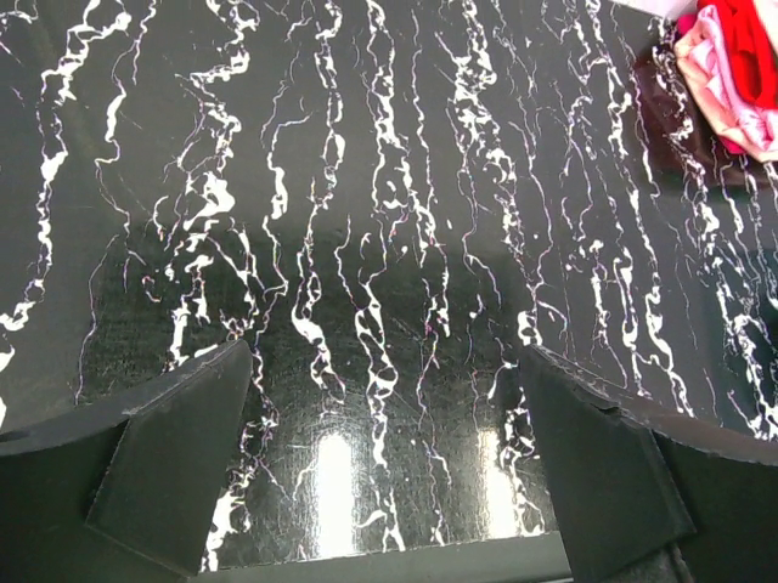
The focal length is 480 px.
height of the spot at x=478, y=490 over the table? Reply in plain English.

Its height is 0 mm.

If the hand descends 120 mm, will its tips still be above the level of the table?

Yes

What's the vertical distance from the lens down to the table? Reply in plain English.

The camera is at 387 mm.

